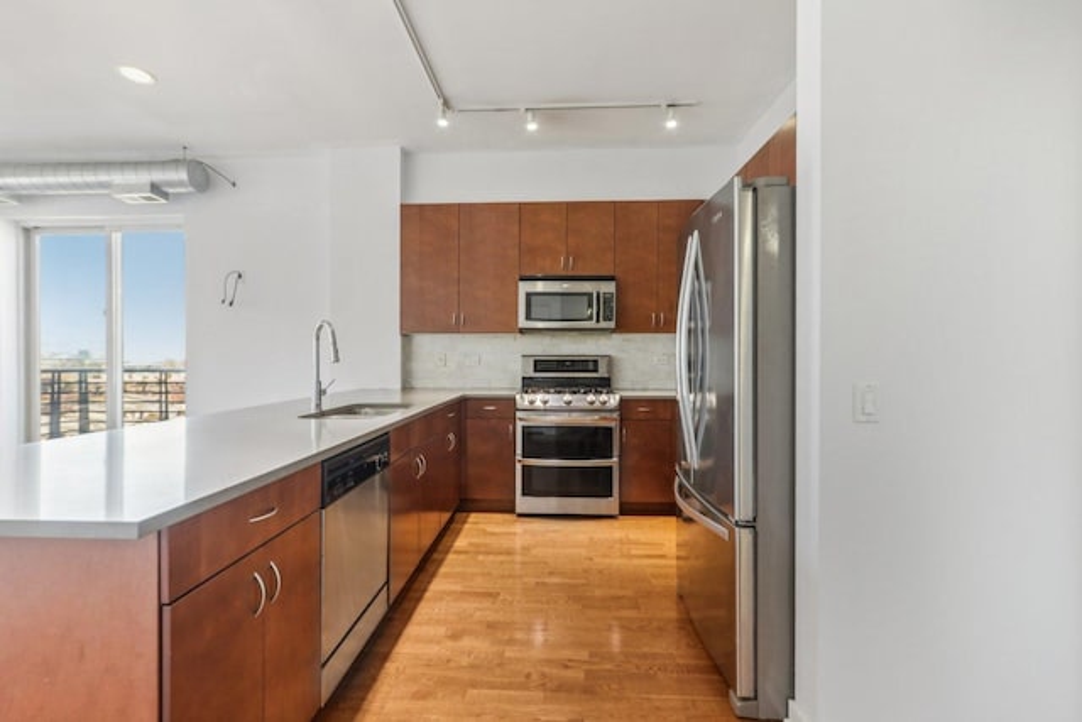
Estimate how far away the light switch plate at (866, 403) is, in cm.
149.2
